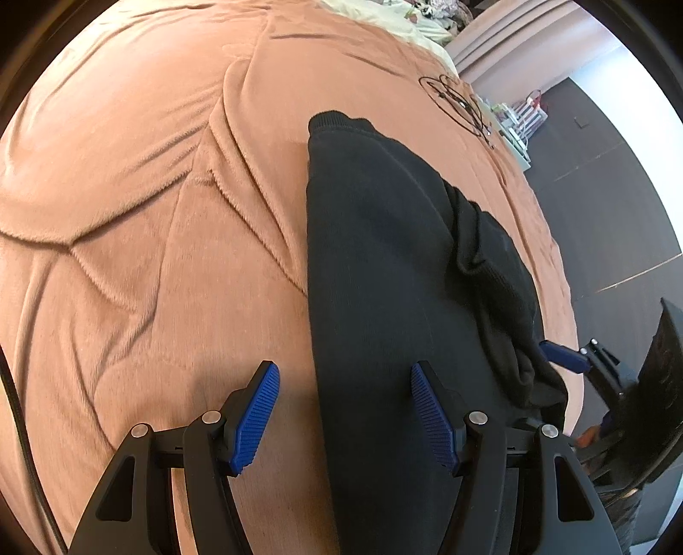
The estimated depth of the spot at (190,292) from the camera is 0.112 metres.
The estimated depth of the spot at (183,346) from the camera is 0.103 metres.
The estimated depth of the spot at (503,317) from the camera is 0.163 metres.
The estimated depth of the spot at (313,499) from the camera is 0.106 metres.
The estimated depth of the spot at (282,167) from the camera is 0.163 metres.
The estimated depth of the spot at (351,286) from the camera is 0.128 metres.
